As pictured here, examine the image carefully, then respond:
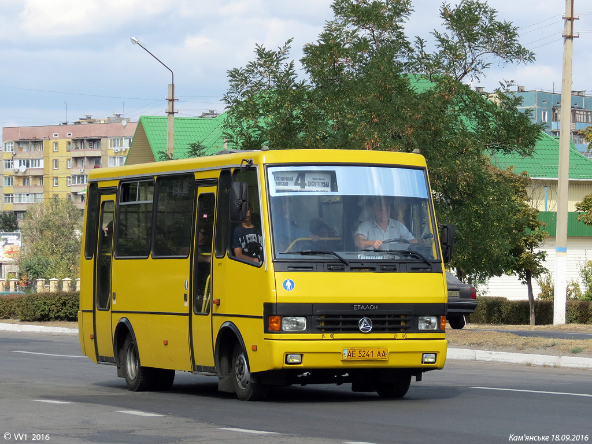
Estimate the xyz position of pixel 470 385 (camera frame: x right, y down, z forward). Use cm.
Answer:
(234, 219, 1438)

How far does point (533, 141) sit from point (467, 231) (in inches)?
112

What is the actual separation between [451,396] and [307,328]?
2.42m

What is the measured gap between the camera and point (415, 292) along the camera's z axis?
11.7m

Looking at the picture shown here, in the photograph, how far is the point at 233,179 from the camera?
1226cm

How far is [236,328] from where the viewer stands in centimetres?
1182

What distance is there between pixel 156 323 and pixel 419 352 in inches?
144

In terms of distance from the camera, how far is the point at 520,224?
119ft

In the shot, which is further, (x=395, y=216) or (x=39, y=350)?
(x=39, y=350)

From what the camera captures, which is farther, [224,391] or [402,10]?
[402,10]

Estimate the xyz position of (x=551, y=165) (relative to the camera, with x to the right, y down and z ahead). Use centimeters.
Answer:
(1404, -313, 5900)

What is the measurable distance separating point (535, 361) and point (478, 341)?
121 inches

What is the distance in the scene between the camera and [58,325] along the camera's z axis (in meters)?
35.6

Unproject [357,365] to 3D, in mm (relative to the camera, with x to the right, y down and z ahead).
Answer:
(652, 1515, 11352)

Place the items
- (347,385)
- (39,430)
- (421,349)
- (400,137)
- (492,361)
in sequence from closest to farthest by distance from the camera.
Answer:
(39,430)
(421,349)
(347,385)
(492,361)
(400,137)

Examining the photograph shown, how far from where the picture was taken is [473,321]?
40250mm

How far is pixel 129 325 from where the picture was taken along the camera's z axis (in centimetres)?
1430

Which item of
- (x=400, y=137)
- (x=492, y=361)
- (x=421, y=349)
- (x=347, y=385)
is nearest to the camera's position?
(x=421, y=349)

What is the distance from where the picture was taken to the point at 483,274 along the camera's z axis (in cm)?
3011

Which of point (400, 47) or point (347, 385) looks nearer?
point (347, 385)

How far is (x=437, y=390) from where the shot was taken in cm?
1360

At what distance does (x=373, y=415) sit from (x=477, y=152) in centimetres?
1402

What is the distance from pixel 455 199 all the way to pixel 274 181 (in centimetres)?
1362
